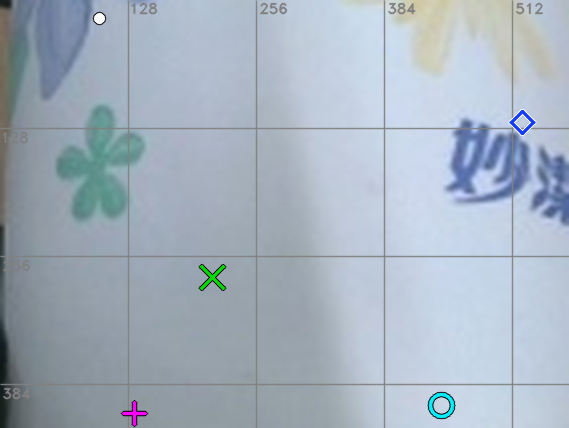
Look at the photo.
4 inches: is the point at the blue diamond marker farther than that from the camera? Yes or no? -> no
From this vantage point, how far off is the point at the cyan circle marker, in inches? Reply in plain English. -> I'd say 2.4 inches.
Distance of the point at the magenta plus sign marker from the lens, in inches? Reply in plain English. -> Depth: 2.4 inches.
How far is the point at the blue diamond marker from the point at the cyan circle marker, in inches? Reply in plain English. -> Approximately 0.9 inches.
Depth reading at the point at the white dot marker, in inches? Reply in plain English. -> Close to 2.7 inches.
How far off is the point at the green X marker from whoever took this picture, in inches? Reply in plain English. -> Its depth is about 2.4 inches.
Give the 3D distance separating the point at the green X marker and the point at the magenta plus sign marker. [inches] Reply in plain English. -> The distance is about 0.4 inches.
